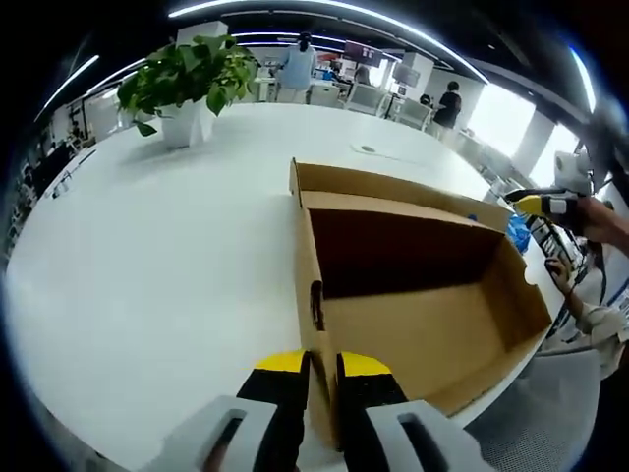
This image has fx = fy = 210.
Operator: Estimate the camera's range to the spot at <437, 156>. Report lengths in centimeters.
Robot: Roughly 65.7 centimeters.
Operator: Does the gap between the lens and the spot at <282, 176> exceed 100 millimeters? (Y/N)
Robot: Y.
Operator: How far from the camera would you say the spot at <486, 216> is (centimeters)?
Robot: Roughly 28.4 centimeters.
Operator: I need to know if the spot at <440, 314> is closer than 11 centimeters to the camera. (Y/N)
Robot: N.
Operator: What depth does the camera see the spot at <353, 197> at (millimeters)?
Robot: Roughly 280 millimeters.
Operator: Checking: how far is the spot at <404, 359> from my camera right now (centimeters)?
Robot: Roughly 15.9 centimeters.
